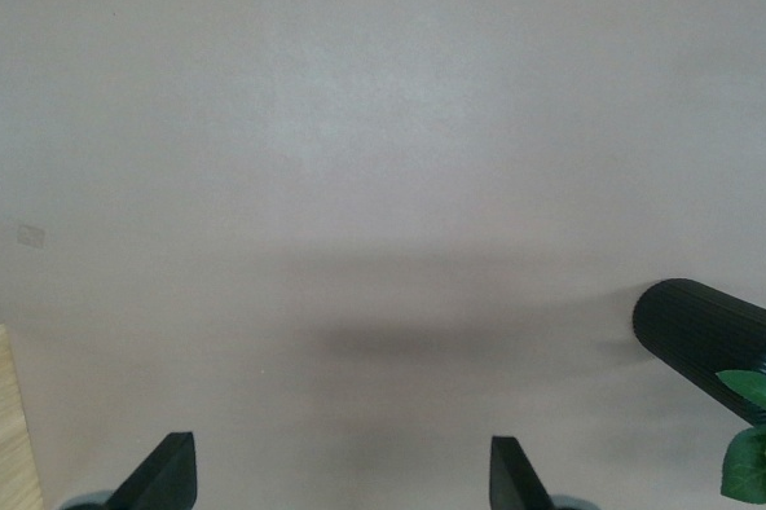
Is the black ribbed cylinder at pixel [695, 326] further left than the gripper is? no
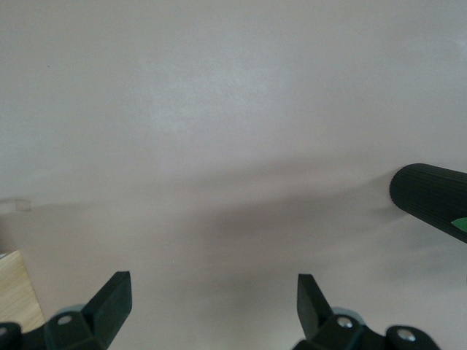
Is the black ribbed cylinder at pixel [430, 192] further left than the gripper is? no
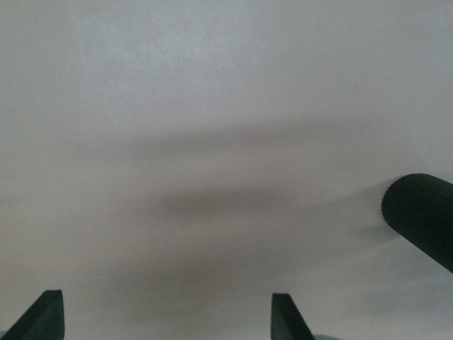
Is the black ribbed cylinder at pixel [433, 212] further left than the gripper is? no
